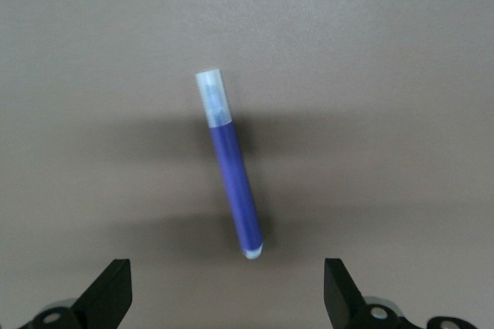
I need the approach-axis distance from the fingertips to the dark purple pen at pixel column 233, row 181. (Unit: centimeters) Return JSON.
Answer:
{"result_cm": 5.9}
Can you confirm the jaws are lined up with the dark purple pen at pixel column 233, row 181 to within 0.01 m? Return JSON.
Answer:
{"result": false}
